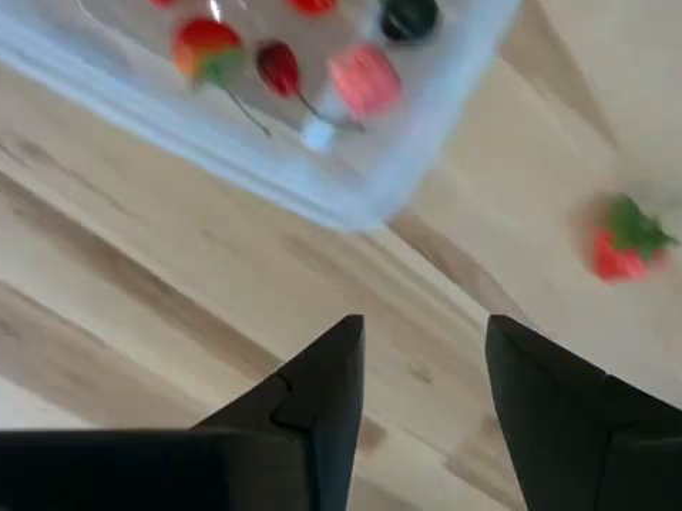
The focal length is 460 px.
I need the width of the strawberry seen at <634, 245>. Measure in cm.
To grasp the strawberry seen at <634, 245>, the gripper must open about 3.2 cm.
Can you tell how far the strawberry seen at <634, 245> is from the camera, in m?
The distance from the camera to the strawberry seen at <634, 245> is 0.237 m.
